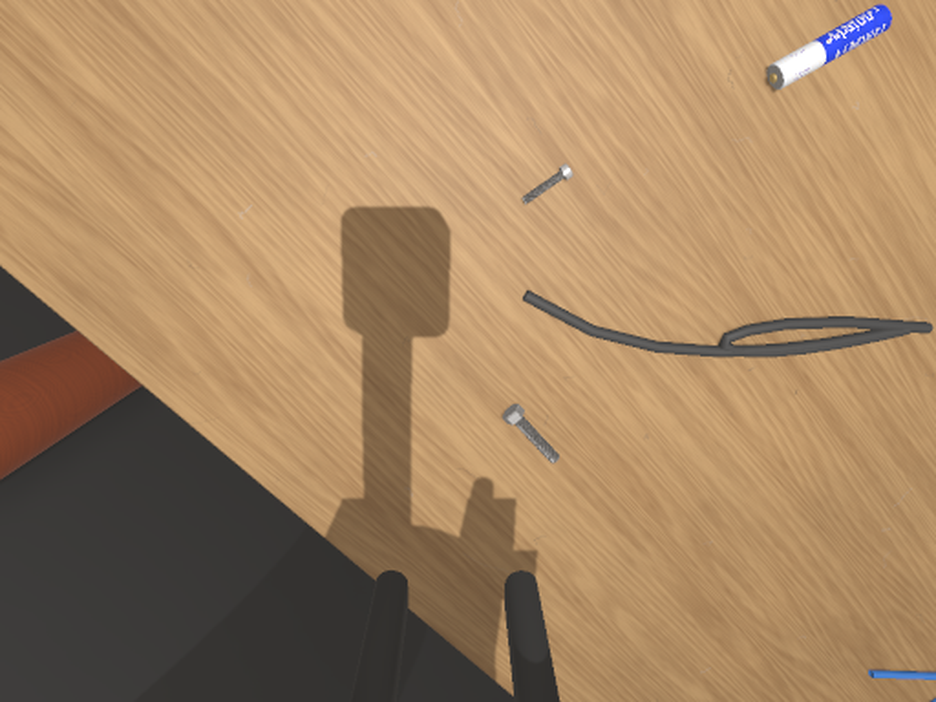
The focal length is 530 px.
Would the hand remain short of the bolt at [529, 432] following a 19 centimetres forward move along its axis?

no

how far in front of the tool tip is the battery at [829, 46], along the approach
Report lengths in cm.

About 10.0 centimetres, forward only.

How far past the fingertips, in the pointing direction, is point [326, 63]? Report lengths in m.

Around 0.105 metres to go.

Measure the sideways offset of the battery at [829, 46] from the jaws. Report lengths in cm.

14.4 centimetres to the right to line up with the battery at [829, 46].

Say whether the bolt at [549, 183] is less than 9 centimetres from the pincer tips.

no

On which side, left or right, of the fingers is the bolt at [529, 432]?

Right.

